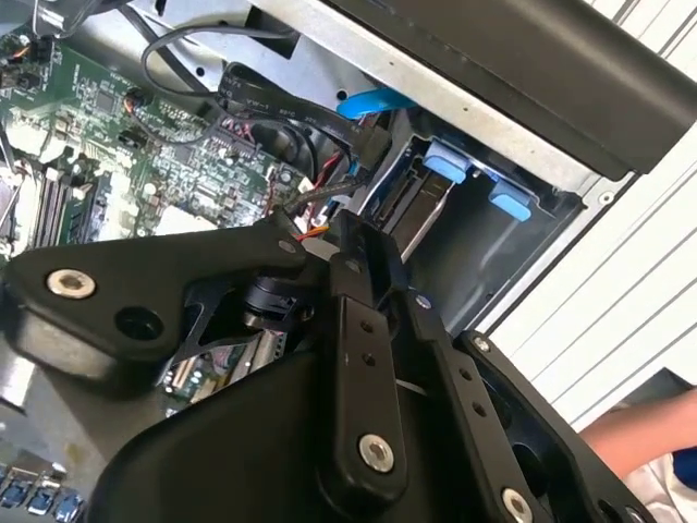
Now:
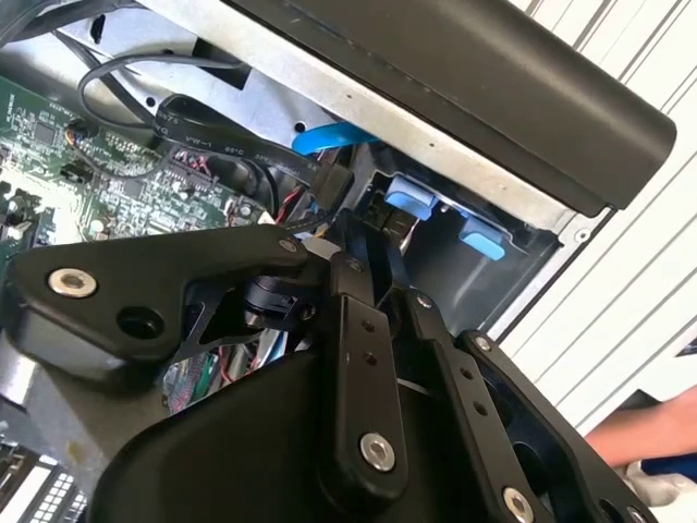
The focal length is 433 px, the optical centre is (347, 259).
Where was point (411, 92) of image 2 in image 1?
[448, 59]
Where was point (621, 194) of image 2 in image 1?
[645, 158]
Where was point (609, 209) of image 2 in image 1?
[633, 173]
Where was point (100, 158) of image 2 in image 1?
[154, 125]
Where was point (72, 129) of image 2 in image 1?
[130, 97]
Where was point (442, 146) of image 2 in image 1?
[476, 111]
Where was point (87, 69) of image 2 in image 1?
[146, 40]
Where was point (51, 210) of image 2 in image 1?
[109, 174]
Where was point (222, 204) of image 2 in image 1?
[264, 170]
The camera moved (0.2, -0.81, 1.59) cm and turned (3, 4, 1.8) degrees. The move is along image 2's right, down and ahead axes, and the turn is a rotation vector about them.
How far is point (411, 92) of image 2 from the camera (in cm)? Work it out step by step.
Same point in image 1: (448, 59)
Lens distortion: small
Without the rotation = (448, 59) rotated by (-3, -4, -1.8) degrees = (409, 86)
Shift in y = 86 - 92 = -6 px, too small to triangulate
Estimated depth ≈ 12.1 cm
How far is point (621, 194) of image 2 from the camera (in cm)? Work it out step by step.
Same point in image 1: (645, 158)
Lens distortion: small
Without the rotation = (645, 158) rotated by (-3, -4, -1.8) degrees = (597, 177)
Shift in x = 597 - 621 = -24 px
Pixels from centre = 597 - 347 = 250 px
Depth = (focal length * move right - pixels from centre * move ahead) / shift = (433 * 0.2 - 250 * 1.59) / (-24) = (86.6 - 397.5) / (-24) = -310.9 / (-24) = 13.0 cm
